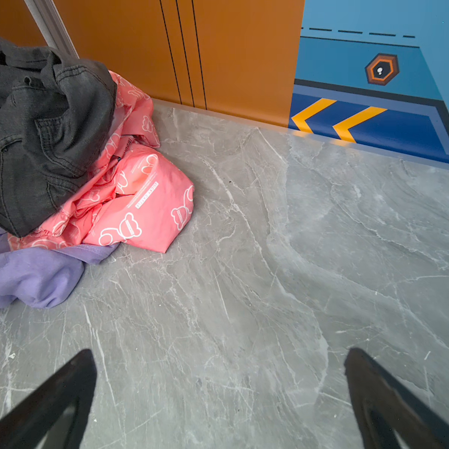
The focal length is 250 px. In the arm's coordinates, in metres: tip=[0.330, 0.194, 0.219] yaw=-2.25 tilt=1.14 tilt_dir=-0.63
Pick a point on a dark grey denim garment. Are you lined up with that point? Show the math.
Dark grey denim garment: pixel (40, 97)
Spot straight below the gripper: (239, 404)
Error right in the image: about -0.233 m
Error up in the image: about 0.294 m
Image right, in the arm's axes = (cos(yaw), sin(yaw)) = (cos(-2.25), sin(-2.25)) = (-0.628, -0.778)
Image up, in the arm's axes = (-sin(yaw), cos(yaw)) = (0.778, -0.628)
Move = error right * image right + error up * image up = -0.233 * (-0.628, -0.778) + 0.294 * (0.778, -0.628) = (0.375, -0.003) m
Goal = tip + move = (0.330, 0.194) + (0.375, -0.003) = (0.705, 0.191) m
Distance to move = sqrt(0.375^2 + (-0.003)^2) = 0.375 m
Lined up (within 0.02 m)? 0.375 >= 0.02, so no
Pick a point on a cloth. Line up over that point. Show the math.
Cloth: pixel (132, 204)
Spot straight below the gripper: (239, 404)
Error right in the image: about -0.129 m
Error up in the image: about 0.201 m
Image right, in the arm's axes = (cos(yaw), sin(yaw)) = (cos(-2.25), sin(-2.25)) = (-0.628, -0.778)
Image up, in the arm's axes = (-sin(yaw), cos(yaw)) = (0.778, -0.628)
Move = error right * image right + error up * image up = -0.129 * (-0.628, -0.778) + 0.201 * (0.778, -0.628) = (0.237, -0.026) m
Goal = tip + move = (0.330, 0.194) + (0.237, -0.026) = (0.567, 0.168) m
Distance to move = sqrt(0.237^2 + (-0.026)^2) = 0.238 m
Lined up before moving (within 0.02 m)? 0.238 >= 0.02, so no
